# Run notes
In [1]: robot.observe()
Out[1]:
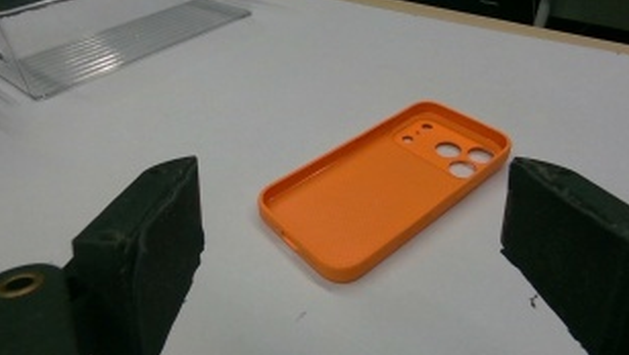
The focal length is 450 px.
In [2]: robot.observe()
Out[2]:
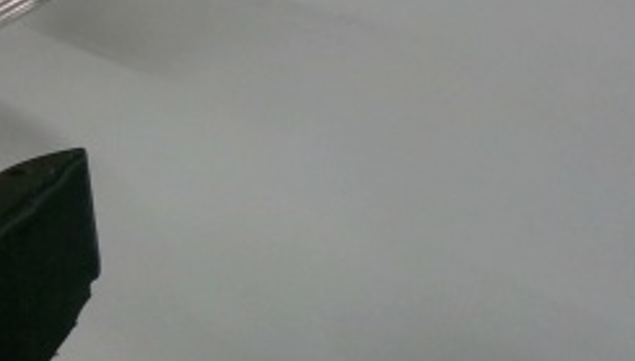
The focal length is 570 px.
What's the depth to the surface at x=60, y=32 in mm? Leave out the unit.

340

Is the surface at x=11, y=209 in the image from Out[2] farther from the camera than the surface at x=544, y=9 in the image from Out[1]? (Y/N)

N

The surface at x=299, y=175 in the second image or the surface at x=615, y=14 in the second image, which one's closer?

surface at x=299, y=175 in the second image

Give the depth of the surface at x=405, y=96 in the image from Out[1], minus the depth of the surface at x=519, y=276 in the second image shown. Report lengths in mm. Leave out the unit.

141

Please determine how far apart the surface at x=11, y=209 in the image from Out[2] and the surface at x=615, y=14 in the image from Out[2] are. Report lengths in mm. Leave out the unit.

329

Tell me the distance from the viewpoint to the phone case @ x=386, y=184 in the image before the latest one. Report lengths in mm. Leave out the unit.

265

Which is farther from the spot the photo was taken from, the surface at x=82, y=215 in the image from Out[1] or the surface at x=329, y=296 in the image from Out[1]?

surface at x=82, y=215 in the image from Out[1]

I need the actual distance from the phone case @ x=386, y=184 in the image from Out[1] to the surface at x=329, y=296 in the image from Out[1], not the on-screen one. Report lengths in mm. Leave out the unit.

84

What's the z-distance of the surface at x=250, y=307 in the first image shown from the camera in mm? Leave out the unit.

206

